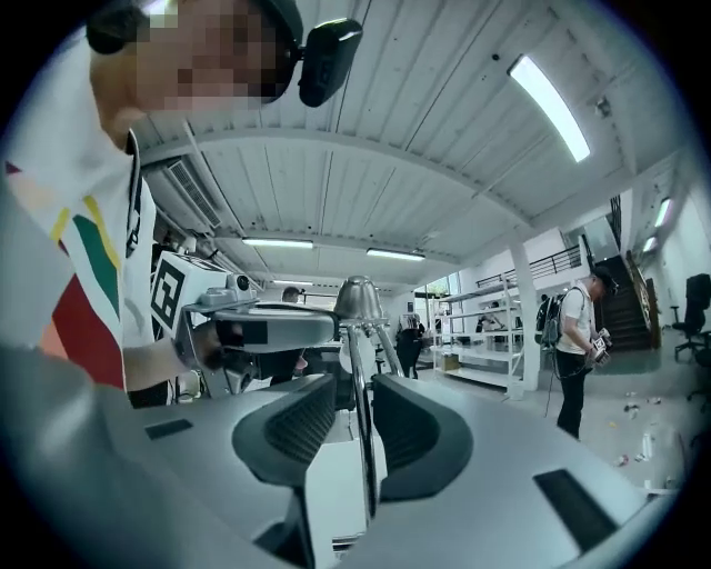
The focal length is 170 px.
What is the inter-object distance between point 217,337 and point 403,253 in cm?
318.7

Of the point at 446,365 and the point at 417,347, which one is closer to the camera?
the point at 417,347

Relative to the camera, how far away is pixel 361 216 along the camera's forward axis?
267.9cm

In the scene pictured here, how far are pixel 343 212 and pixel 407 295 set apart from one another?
2.957m

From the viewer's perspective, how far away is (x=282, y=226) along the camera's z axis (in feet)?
9.554

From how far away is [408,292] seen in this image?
459.5 cm

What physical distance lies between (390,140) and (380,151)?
0.174 m

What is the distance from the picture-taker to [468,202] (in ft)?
6.883

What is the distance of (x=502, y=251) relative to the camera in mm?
2567

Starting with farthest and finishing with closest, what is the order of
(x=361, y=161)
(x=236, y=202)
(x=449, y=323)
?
(x=449, y=323) > (x=236, y=202) > (x=361, y=161)

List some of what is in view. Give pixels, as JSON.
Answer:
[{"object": "backpack", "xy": [547, 322]}]

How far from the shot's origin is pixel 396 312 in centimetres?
453.9

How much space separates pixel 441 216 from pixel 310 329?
3059 mm

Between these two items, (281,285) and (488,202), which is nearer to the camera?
(488,202)

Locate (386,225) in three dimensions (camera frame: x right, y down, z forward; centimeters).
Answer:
(59.9, -115.4, 287.1)

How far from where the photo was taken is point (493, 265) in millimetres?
3566

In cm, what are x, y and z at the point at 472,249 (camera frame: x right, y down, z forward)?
(270.4, -89.8, 326.2)

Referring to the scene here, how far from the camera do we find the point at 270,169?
1720mm
